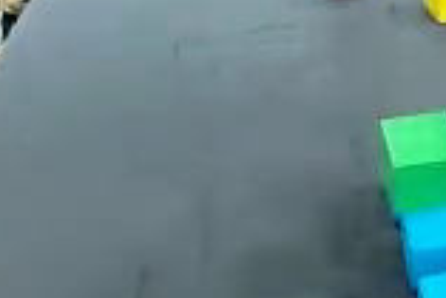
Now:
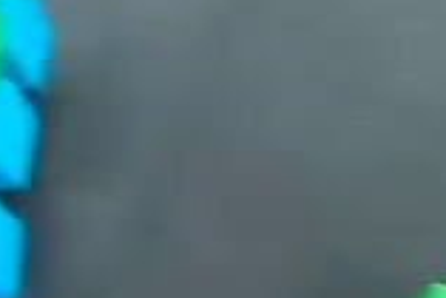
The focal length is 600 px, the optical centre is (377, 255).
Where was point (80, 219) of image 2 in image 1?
out of view
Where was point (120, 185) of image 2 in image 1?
out of view
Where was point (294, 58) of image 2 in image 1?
out of view
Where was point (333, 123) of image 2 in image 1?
out of view
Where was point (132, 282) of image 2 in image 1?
out of view
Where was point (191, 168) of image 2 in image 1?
out of view
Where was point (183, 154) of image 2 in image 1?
out of view
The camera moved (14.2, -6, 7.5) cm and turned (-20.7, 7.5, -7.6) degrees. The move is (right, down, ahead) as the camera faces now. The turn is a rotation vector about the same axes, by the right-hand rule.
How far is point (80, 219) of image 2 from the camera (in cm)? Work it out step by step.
In image 1: out of view, so can't triangulate
Depth ~ 19.0 cm
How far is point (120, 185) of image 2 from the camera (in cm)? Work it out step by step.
In image 1: out of view, so can't triangulate
Depth ~ 19.6 cm
